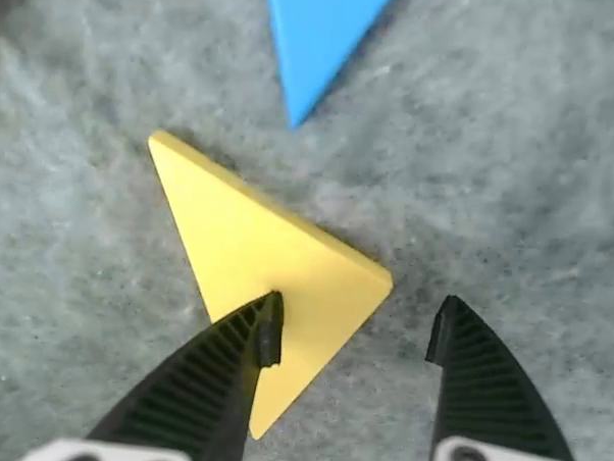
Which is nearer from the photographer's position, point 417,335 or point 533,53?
point 533,53

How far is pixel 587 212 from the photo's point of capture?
107 mm

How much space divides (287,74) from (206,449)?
0.07 metres

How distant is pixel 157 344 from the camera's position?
133 mm

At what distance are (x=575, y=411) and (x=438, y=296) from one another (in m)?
0.06

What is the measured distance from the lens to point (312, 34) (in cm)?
8.8

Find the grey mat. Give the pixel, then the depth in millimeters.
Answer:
[532, 142], 101 millimeters

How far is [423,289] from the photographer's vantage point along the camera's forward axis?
12.0cm

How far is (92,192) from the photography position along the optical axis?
11.4 cm

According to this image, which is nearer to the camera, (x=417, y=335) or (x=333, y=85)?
(x=333, y=85)

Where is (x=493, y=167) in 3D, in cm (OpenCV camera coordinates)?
(4.2, -1.4, 10.4)

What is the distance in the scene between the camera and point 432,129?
0.10 meters

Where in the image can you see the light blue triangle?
(324, 29)

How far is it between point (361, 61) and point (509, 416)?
75 mm

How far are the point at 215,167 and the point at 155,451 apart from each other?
60mm

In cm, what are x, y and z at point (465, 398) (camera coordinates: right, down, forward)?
(3.1, 3.2, 8.8)

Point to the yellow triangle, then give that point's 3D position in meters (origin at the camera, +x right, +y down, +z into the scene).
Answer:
[272, 254], at (-0.008, 0.006, 0.111)

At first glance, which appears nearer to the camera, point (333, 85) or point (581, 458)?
point (333, 85)

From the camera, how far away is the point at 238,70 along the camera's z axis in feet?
0.33

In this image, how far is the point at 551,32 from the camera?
9.1 centimetres
